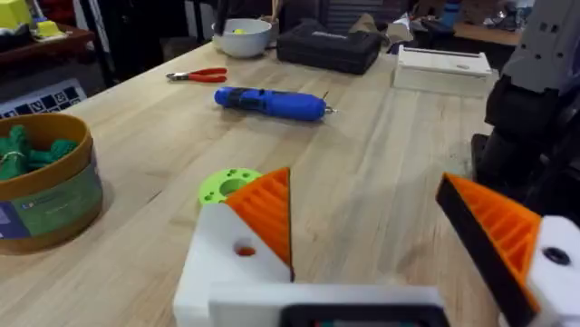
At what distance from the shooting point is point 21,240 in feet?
1.084

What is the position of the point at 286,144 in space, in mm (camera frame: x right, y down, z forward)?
(-1, -35, 530)

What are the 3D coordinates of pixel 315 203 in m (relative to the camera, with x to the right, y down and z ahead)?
(0.036, 0.047, 0.419)

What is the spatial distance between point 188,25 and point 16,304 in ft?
8.530

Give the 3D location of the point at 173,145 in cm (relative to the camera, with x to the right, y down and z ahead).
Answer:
(-18.0, -3.3, 52.1)

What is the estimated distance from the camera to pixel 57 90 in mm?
1454

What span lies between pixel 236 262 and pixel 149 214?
30.7 cm

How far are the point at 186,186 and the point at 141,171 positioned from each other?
0.077 metres

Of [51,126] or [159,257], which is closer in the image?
[159,257]

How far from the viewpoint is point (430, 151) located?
525mm

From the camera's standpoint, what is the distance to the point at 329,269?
340mm

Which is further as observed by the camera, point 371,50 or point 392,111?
point 371,50

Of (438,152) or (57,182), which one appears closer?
(57,182)

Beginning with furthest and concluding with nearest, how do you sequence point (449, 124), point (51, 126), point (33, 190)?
point (449, 124)
point (51, 126)
point (33, 190)

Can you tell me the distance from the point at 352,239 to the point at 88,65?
349.1 cm

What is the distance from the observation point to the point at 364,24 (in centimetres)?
124.6

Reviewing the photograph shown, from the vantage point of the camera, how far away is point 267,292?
0.103m

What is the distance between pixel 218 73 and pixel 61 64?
3162 mm

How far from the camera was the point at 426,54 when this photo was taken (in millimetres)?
758

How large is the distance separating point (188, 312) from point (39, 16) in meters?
1.805

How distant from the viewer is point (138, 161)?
1.592 ft

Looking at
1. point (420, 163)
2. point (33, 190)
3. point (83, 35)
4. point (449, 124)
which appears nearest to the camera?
point (33, 190)

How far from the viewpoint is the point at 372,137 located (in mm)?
554
